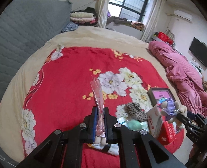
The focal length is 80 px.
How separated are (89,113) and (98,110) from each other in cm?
18.6

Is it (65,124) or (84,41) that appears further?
(84,41)

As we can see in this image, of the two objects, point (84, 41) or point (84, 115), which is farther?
point (84, 41)

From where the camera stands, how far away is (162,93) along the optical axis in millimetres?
452

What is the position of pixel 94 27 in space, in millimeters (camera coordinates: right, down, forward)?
(-176, -1140, 1372)

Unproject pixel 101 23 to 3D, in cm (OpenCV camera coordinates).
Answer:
(-4.4, -167.7, 187.3)

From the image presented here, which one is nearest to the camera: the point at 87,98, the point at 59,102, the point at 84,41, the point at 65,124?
the point at 65,124

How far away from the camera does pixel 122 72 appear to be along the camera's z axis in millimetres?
493

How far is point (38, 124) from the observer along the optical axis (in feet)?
0.600

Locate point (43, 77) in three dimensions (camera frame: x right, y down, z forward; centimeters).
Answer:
(-30.2, -3.7, 33.9)

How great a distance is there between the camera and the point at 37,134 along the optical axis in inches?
6.19

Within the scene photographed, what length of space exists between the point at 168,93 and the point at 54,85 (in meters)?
0.706

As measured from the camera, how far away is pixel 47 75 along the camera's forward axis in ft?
1.158

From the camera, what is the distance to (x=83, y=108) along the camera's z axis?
292 mm

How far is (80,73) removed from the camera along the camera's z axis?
41.2 centimetres

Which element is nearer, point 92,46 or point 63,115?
point 63,115

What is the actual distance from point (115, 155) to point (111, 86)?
0.306 m

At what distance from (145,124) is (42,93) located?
0.439 meters

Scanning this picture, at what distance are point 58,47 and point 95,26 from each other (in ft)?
4.715

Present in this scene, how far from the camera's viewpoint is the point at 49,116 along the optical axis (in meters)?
0.227

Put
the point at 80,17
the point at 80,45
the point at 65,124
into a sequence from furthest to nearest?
the point at 80,17 → the point at 80,45 → the point at 65,124

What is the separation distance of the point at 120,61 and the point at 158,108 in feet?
1.338

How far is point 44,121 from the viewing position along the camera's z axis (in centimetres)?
20.8
